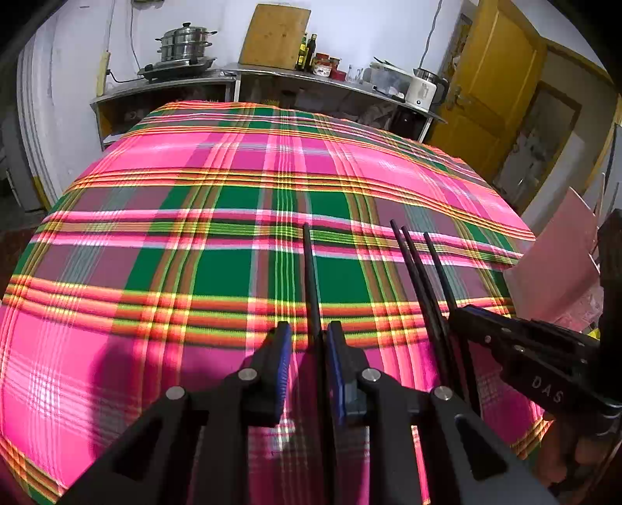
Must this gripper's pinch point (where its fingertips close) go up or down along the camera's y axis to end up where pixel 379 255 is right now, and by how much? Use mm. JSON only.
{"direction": "up", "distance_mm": 44}

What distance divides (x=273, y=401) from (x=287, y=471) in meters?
0.051

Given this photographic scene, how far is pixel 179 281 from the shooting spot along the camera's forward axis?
0.425 feet

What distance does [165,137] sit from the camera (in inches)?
9.71

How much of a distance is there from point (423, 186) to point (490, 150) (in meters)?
1.752

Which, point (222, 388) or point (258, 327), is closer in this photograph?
point (222, 388)

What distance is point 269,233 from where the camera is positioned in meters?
0.168

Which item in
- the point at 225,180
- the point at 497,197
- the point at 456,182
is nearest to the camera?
the point at 225,180

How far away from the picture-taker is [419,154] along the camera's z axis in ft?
1.308

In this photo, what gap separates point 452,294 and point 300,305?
12.7 centimetres

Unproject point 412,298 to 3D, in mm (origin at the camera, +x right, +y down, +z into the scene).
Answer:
(75, 22, 159)

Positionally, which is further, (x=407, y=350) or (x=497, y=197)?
(x=497, y=197)

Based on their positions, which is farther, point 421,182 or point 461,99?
point 461,99

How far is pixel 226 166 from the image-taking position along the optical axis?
0.213m

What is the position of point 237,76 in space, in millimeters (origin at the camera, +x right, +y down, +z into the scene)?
(-294, -801, 739)

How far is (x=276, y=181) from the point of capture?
0.686 feet

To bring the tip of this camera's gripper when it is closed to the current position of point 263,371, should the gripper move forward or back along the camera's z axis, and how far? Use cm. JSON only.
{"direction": "back", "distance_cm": 4.9}

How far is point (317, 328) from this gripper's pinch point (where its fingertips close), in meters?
0.006

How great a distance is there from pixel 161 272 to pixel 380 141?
1.328ft

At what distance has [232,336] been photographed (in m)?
0.118

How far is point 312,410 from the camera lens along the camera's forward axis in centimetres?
10.3

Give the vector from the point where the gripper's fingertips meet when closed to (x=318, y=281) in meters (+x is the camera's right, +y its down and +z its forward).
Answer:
(0.007, -0.026, 0.021)

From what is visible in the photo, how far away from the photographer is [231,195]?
18.6cm

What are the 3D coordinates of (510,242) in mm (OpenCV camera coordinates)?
(311, -37, 268)

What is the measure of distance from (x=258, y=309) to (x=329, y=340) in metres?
0.046

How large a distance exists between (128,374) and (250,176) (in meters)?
0.187

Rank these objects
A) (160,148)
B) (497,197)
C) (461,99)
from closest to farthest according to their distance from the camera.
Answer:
(160,148), (497,197), (461,99)
